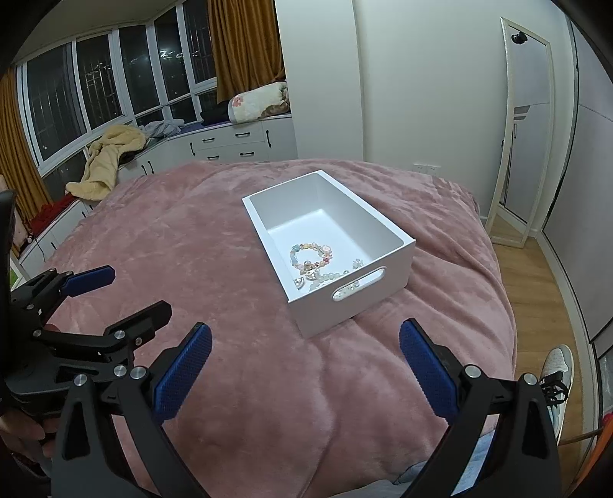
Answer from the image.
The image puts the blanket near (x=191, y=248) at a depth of 50.3 centimeters.
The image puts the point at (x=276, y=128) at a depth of 149.4 centimeters.
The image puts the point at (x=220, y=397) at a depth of 26.4 centimeters.
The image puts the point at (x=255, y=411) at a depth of 24.5 centimeters.
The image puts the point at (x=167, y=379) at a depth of 6.6 centimeters.
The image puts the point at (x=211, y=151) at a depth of 176.8 centimeters.
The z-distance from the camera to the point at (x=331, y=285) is 27.3 centimeters.
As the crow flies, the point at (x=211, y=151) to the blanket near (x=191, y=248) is 163.6 centimeters.
